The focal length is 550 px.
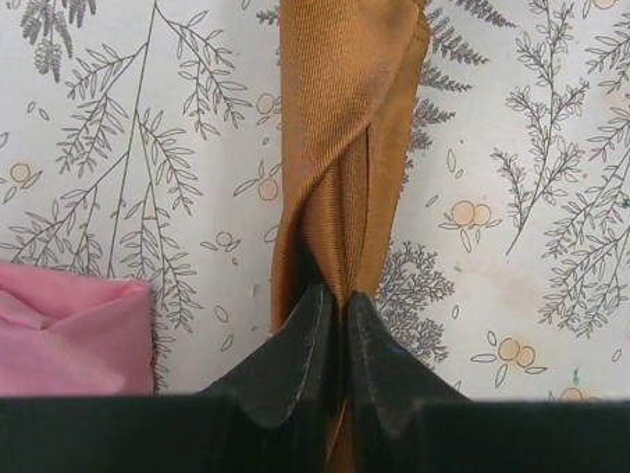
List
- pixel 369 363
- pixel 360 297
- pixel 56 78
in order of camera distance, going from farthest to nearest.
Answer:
pixel 56 78 → pixel 360 297 → pixel 369 363

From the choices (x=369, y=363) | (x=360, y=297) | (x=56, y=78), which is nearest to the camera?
(x=369, y=363)

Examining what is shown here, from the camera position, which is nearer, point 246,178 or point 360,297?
point 360,297

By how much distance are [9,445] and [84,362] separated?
178 mm

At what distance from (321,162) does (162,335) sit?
117 mm

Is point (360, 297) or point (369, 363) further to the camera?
point (360, 297)

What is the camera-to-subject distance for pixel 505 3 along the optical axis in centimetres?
21.4

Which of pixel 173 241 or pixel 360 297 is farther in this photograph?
pixel 173 241

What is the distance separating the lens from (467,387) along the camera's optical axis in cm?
22.6

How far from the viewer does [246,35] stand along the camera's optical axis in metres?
0.21

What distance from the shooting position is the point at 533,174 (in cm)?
21.9

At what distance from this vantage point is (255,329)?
0.733 ft

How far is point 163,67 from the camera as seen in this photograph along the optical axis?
0.21 m

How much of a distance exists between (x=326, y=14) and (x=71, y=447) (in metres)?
0.14

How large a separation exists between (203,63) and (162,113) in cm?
2.5

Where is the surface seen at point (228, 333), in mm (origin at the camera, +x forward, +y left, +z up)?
(223, 35, -39)

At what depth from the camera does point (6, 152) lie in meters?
0.22

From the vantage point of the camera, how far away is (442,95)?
0.711 ft

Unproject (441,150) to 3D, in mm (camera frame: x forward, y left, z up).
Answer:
(218, -51, 35)

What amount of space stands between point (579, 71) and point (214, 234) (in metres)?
0.16

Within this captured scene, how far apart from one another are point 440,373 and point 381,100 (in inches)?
4.74

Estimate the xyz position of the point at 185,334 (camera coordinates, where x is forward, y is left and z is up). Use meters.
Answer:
(0.223, 0.052, -0.040)

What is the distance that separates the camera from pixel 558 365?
0.23 m
